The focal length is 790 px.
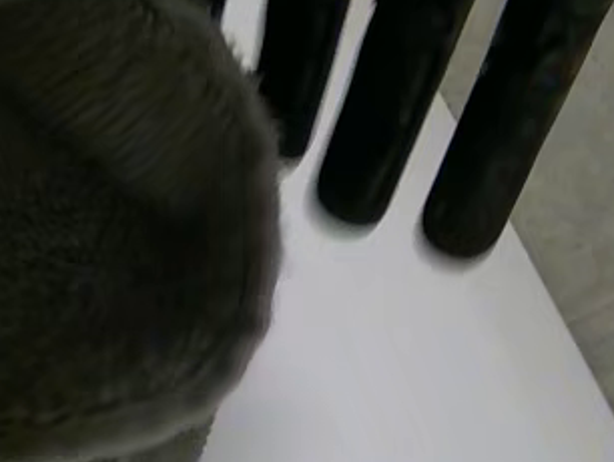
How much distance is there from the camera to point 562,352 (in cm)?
61.8

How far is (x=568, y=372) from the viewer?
0.606m

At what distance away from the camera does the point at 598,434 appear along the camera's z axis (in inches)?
22.91

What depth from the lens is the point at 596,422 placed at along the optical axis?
59.1 cm
